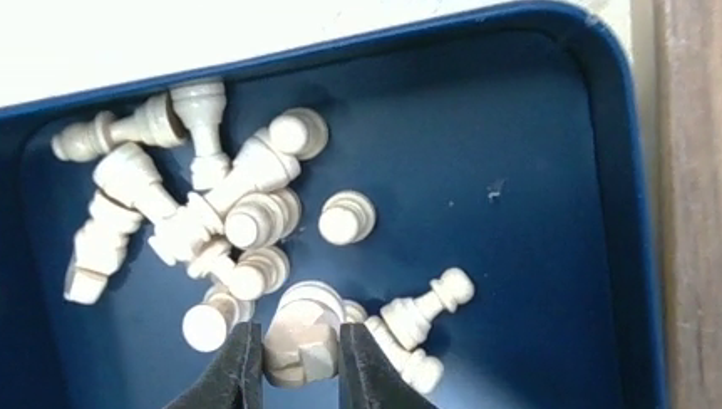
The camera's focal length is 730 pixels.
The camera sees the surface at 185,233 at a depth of 0.204 m.
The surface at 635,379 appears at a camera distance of 0.197 m.
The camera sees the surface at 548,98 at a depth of 0.217 m.
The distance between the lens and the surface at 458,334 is 0.227 m.
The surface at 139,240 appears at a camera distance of 0.235 m.
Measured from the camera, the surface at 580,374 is 0.224 m away.
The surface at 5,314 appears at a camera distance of 0.216 m.
